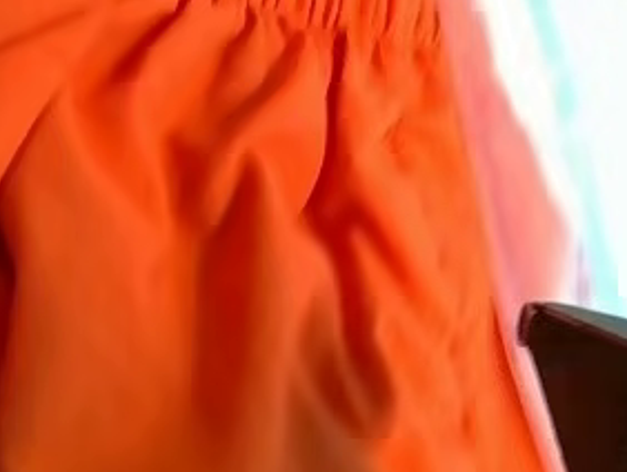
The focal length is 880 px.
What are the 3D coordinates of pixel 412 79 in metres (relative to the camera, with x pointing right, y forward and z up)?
(0.016, 0.154, 0.027)

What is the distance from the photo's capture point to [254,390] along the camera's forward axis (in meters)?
0.097

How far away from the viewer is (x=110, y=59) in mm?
101

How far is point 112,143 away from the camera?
96 millimetres

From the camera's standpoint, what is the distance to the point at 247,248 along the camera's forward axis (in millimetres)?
104

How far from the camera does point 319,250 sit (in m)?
0.116

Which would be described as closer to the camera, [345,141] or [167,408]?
[167,408]

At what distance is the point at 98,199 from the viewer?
91 mm

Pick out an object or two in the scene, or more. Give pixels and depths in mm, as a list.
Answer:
- orange cloth (150, 170): 100 mm

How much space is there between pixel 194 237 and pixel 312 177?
0.074 ft

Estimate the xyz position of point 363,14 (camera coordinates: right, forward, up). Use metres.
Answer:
(0.008, 0.145, 0.036)

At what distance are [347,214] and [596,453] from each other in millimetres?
46

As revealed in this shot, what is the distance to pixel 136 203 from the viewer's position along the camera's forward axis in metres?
0.096

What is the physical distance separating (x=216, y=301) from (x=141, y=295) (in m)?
0.011

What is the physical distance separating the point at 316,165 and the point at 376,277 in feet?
0.056

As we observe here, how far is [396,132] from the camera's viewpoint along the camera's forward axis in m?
0.143
